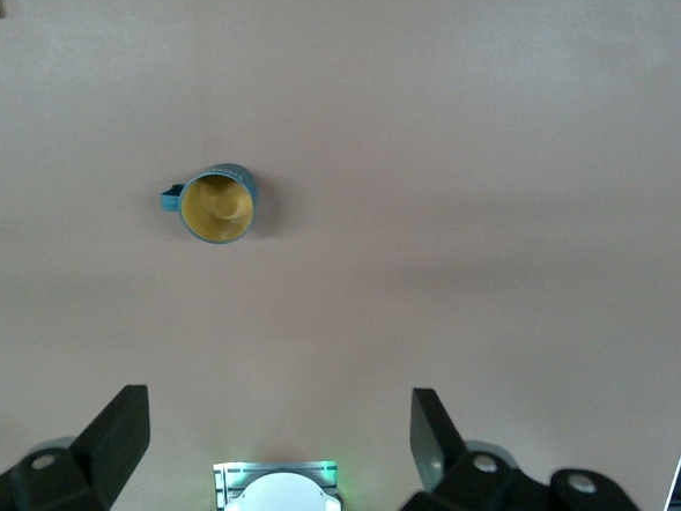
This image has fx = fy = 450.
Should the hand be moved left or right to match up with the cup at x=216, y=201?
left
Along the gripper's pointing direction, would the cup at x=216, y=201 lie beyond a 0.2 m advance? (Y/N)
Y
